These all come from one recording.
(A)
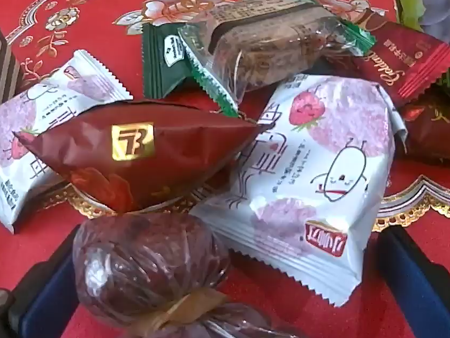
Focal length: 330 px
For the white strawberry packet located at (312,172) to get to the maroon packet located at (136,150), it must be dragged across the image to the left.
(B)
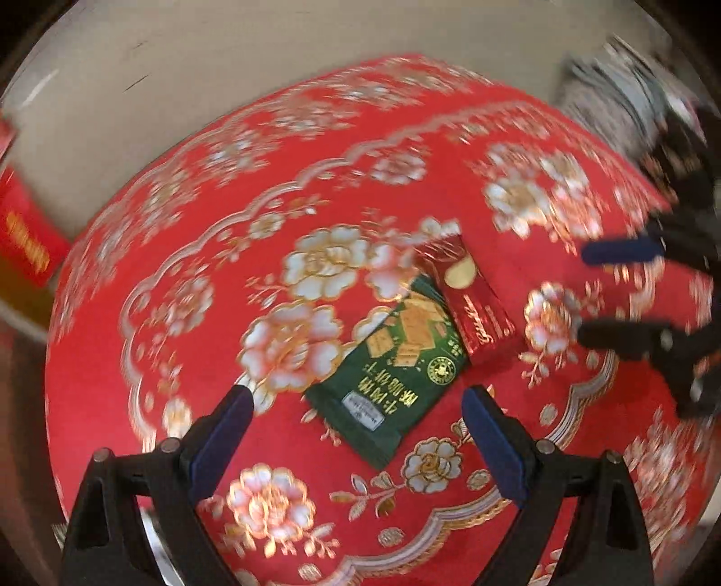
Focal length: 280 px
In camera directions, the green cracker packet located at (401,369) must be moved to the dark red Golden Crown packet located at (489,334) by 1.8 inches to the right, 0.6 inches up and 0.1 inches back.
